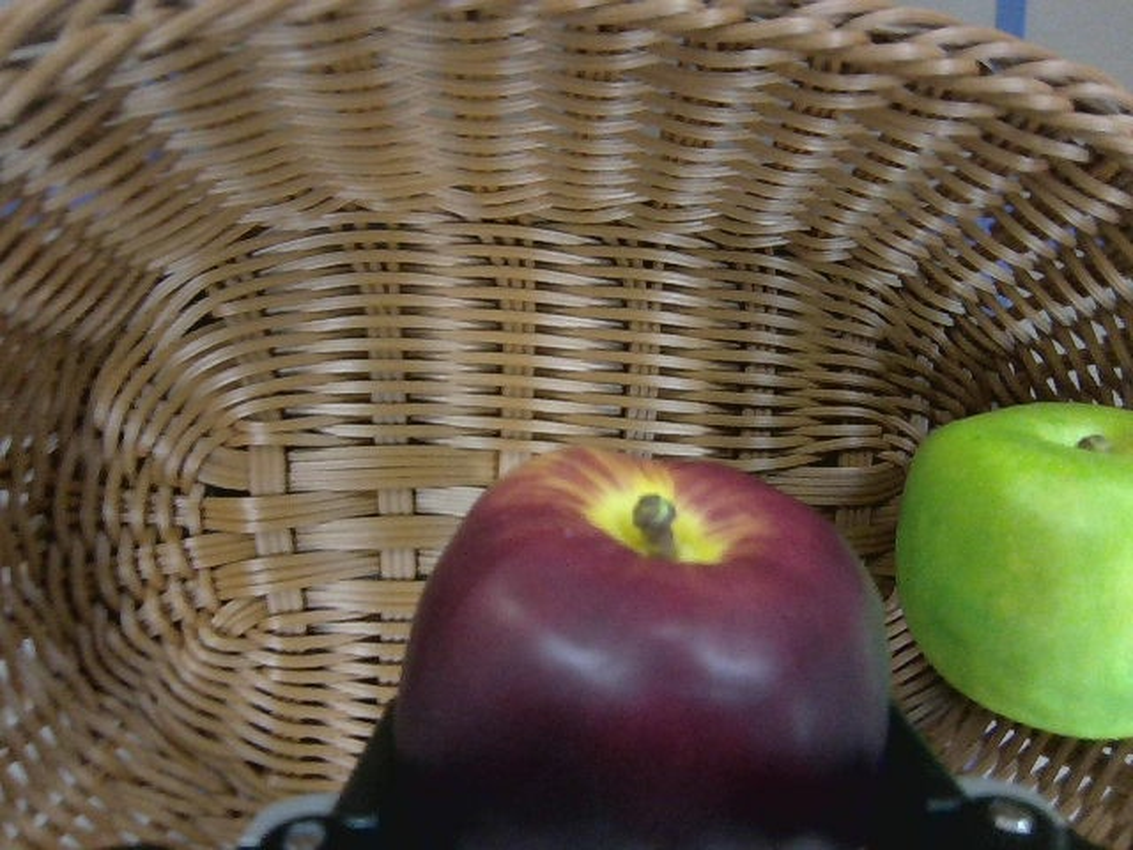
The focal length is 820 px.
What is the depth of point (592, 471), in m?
0.14
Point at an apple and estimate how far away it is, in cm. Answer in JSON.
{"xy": [1017, 503], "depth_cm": 18.1}
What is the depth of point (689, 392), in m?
0.23
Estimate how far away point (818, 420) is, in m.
0.24
